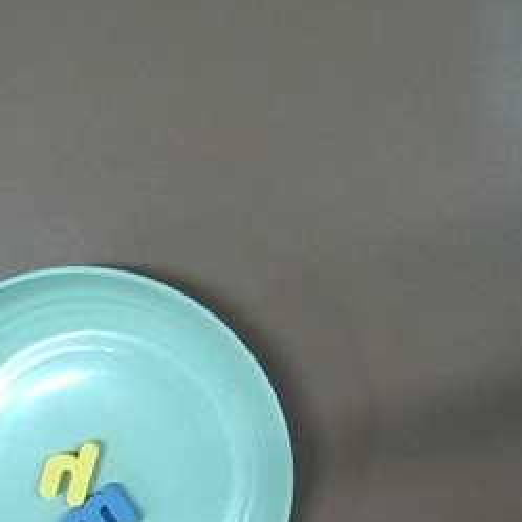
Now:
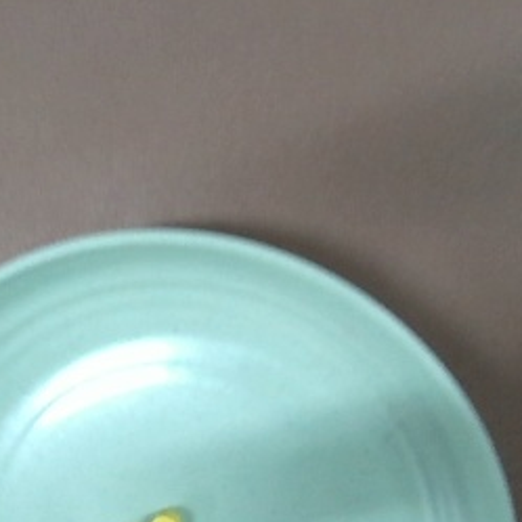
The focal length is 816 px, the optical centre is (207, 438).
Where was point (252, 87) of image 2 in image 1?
[150, 189]
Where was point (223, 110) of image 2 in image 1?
[132, 200]
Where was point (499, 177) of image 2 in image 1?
[289, 248]
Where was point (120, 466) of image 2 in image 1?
[61, 412]
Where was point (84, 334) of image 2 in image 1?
[43, 328]
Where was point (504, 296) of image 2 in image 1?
[292, 317]
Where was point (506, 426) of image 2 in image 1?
[294, 394]
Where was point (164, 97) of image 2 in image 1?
[98, 191]
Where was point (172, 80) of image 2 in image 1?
[103, 182]
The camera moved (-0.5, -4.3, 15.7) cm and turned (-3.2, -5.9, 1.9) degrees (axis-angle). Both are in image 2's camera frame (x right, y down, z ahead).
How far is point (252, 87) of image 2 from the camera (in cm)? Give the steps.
Same point in image 1: (150, 189)
Lens distortion: small
Without the rotation = (150, 189) rotated by (3.2, 5.9, -1.9) degrees = (225, 140)
Parallax in y = 140 - 87 = 53 px
Pixels from centre = 140 - 438 = -298 px
Depth = (focal length * move down - pixels from centre * move ahead) / parallax = (816 * (-4.3) - (-298) * 15.7) / 53 = (-3508.8 - (-4678.6)) / 53 = 1169.8 / 53 = 22.1 cm
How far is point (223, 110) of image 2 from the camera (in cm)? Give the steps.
Same point in image 1: (132, 200)
Lens distortion: small
Without the rotation = (132, 200) rotated by (3.2, 5.9, -1.9) degrees = (207, 152)
Parallax in y = 152 - 110 = 42 px
Pixels from centre = 152 - 438 = -286 px
Depth = (focal length * move down - pixels from centre * move ahead) / parallax = (816 * (-4.3) - (-286) * 15.7) / 42 = (-3508.8 - (-4490.2)) / 42 = 981.4 / 42 = 23.4 cm
